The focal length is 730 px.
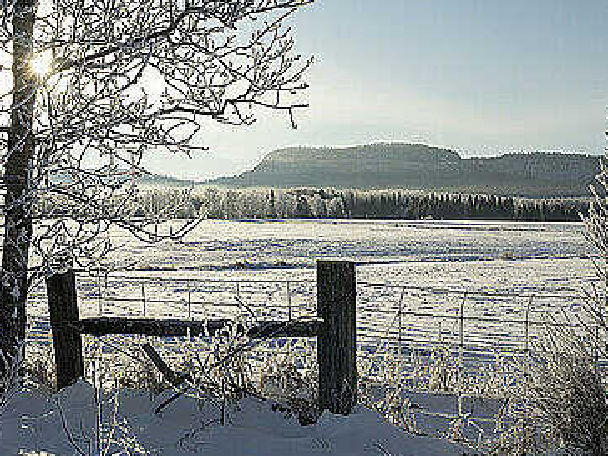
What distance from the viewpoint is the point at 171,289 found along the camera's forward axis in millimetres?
17633

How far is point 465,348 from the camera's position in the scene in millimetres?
9923

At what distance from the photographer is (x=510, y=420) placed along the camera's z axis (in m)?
5.77

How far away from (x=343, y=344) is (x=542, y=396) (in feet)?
4.24

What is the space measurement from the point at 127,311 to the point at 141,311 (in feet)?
1.15

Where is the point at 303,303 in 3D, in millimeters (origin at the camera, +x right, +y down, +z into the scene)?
(-25, 1395, 13645)

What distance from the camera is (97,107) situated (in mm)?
4805

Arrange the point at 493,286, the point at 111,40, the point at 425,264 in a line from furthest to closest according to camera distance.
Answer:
the point at 425,264, the point at 493,286, the point at 111,40

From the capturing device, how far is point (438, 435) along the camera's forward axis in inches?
209

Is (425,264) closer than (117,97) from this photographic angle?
No

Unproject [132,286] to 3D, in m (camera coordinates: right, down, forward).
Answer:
(-4.15, 1.42, 17.47)

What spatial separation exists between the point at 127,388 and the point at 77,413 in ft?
2.47

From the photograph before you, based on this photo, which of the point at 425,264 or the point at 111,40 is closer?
the point at 111,40

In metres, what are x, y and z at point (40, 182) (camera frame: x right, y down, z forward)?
(-1.76, -0.30, 4.78)

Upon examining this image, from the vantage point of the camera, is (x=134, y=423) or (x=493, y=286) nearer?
(x=134, y=423)

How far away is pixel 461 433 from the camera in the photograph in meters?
5.44

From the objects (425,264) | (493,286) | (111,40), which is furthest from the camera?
(425,264)

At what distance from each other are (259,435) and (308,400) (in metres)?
0.75

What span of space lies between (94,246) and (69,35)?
1.47 metres

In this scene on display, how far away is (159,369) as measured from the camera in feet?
18.0

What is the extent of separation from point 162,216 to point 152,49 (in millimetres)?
1204

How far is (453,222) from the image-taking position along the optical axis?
56.9 m

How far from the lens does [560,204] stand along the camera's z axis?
224 feet
